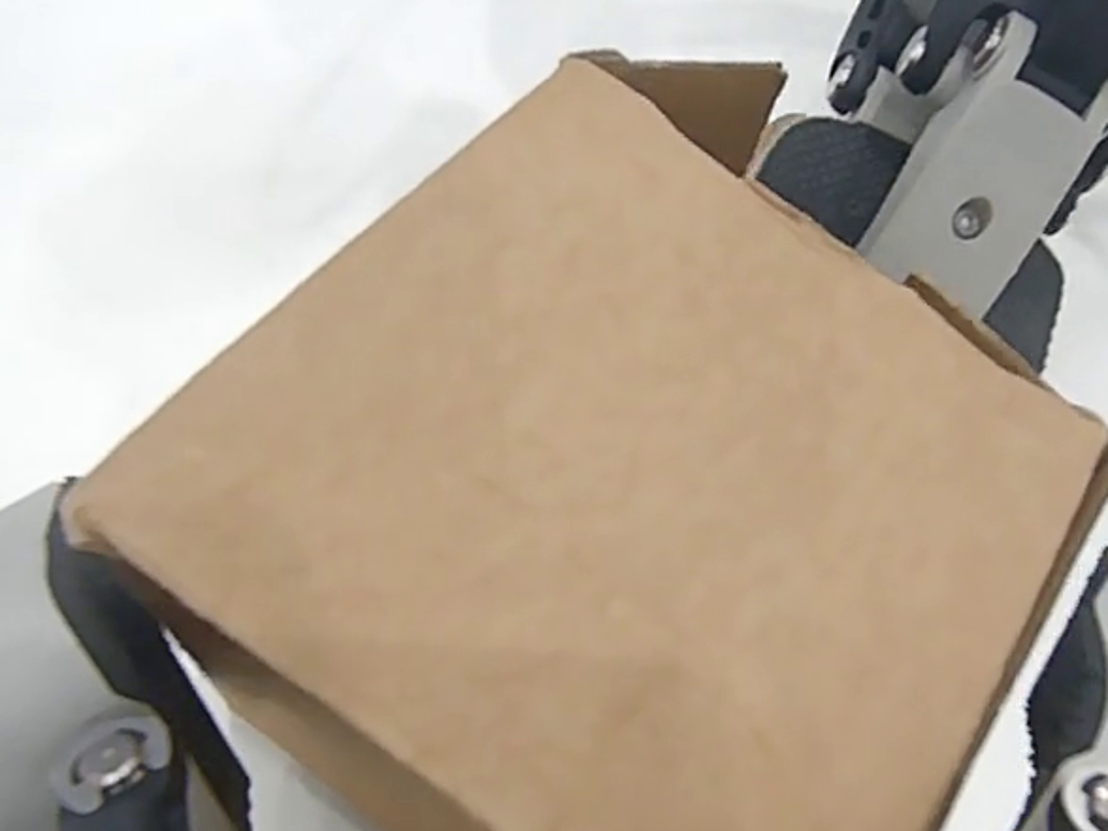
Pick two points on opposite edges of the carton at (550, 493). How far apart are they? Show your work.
True size ≈ 8.9 cm
Edge pixels: (283, 300), (952, 782)
Size in pixels = sqrt((952 - 283)^2 + (782 - 300)^2) = 825 px
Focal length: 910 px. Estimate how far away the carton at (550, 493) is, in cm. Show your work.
Depth = focal length * true size / size in pixels = 910 * 8.9 / 825 = 9.8 cm
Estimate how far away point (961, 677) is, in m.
0.10
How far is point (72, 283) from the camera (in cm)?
17.2
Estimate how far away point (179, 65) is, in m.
0.20
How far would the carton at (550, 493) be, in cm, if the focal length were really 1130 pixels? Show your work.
Depth = focal length * true size / size in pixels = 1130 * 8.9 / 825 = 12.2 cm
